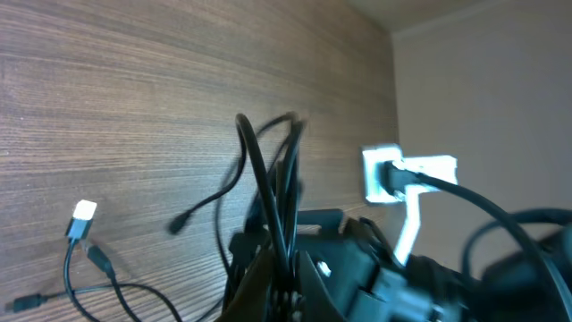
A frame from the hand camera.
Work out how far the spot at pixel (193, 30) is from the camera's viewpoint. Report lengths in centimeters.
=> approx. 39.5 cm
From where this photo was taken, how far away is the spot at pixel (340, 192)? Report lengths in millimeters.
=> approx. 650 mm
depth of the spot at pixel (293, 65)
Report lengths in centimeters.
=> approx. 55.0 cm
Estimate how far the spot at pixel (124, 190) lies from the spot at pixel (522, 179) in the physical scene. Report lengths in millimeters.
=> approx. 862 mm
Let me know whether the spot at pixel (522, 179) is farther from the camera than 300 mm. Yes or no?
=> yes
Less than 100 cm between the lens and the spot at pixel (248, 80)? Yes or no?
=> yes
